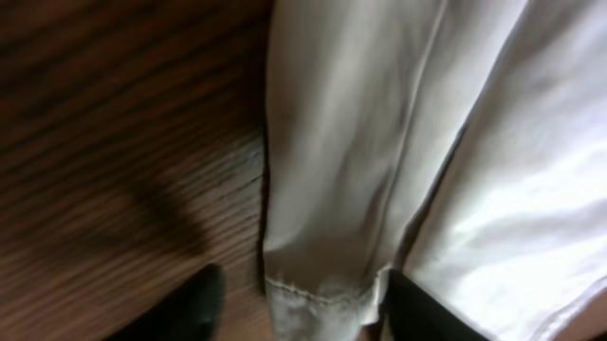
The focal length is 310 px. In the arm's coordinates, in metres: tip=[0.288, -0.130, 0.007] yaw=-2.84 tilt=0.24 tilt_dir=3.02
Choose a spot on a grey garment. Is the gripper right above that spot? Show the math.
Grey garment: pixel (396, 71)
Going straight down, the gripper lands at: (295, 257)
Error right in the picture ~ 0.026 m
Error up in the picture ~ 0.060 m
Picture right, in the arm's axes = (cos(yaw), sin(yaw)) = (cos(-2.84), sin(-2.84)) = (-0.955, -0.297)
Picture up, in the arm's axes = (-sin(yaw), cos(yaw)) = (0.297, -0.955)
Move = error right * picture right + error up * picture up = 0.026 * (-0.955, -0.297) + 0.060 * (0.297, -0.955) = (-0.007, -0.065) m
Target = tip + move = (0.288, -0.130) + (-0.007, -0.065) = (0.281, -0.195) m
Length of the move = sqrt((-0.007)**2 + (-0.065)**2) = 0.065 m
Lined up (within 0.02 m)? 0.065 >= 0.02, so no
